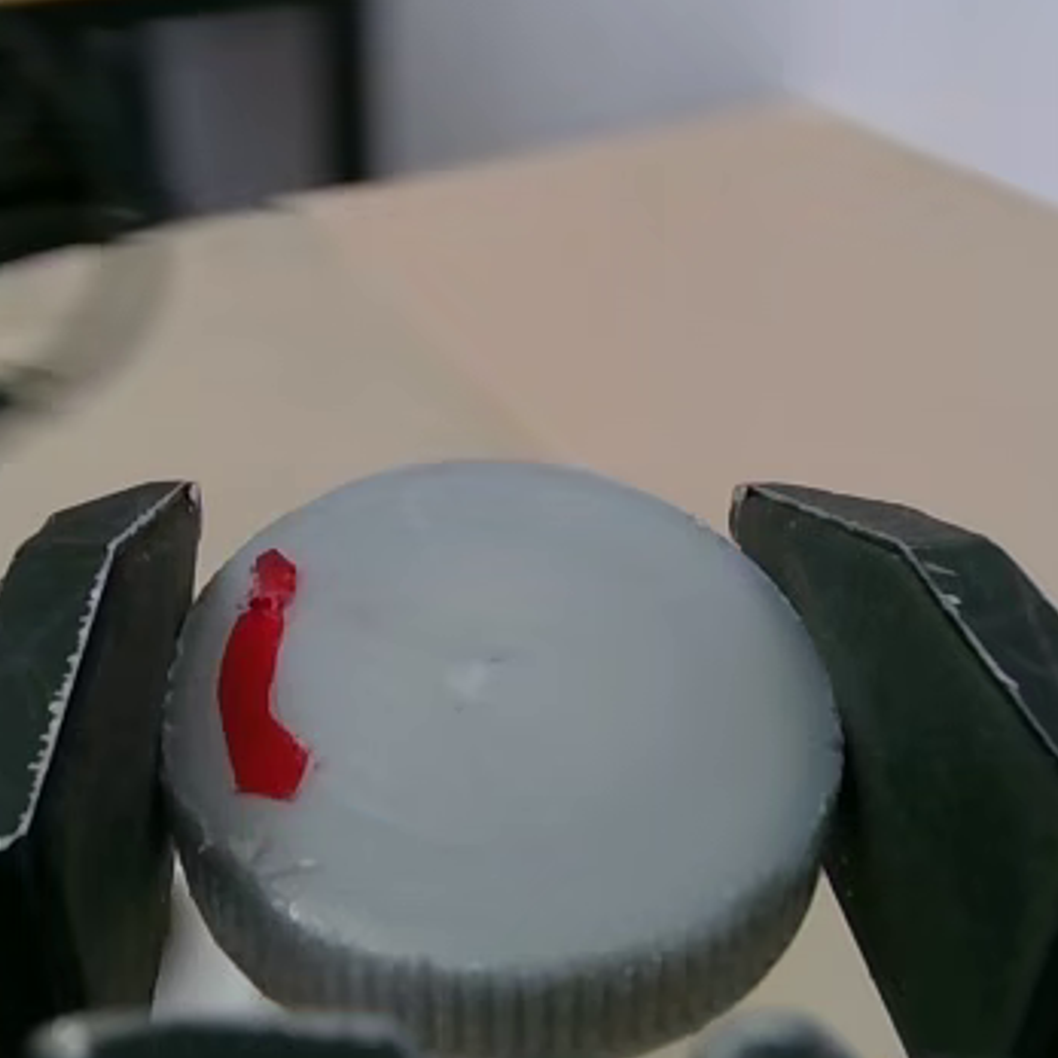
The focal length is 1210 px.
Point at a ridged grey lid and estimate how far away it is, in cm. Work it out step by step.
Pixel: (504, 736)
Edges: (166, 765), (839, 765)
Size in pixels = 839 - 166 = 673 px
Real size: about 4.3 cm
Distance = focal length * real size / size in pixels = 1210 * 4.3 / 673 = 7.7 cm
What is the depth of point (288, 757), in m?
0.076
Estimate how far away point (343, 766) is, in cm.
7.6
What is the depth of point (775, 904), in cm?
7.2
